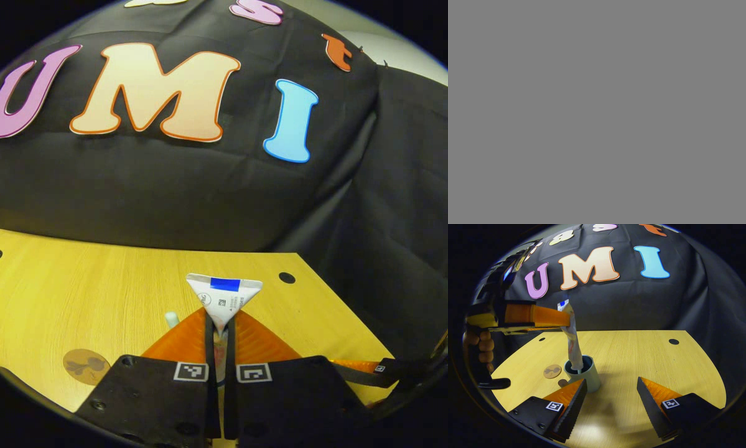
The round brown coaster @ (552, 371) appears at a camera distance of 36 cm.
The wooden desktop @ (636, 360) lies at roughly 34 cm from the camera.
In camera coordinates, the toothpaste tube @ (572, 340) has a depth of 18 cm.
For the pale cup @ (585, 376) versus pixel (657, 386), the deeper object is the pale cup @ (585, 376).
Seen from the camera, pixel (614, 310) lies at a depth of 56 cm.
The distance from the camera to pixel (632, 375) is 28 cm.
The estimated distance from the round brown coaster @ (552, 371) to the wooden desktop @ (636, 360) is 34 cm.
